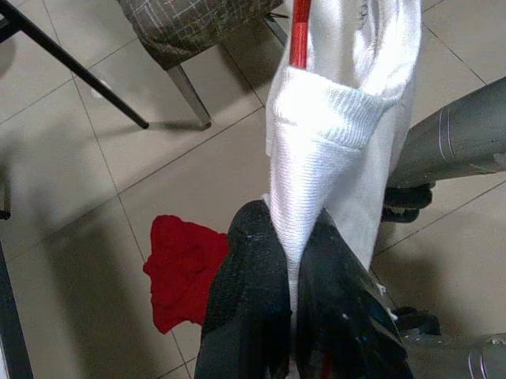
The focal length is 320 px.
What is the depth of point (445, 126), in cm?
37.9
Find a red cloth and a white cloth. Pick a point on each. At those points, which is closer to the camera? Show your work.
Red cloth: at (188, 252), depth ~ 93.6 cm
White cloth: at (337, 118), depth ~ 6.0 cm
Depths: 6.0 < 93.6
Answer: white cloth
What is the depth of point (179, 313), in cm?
90.1
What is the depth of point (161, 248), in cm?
95.4
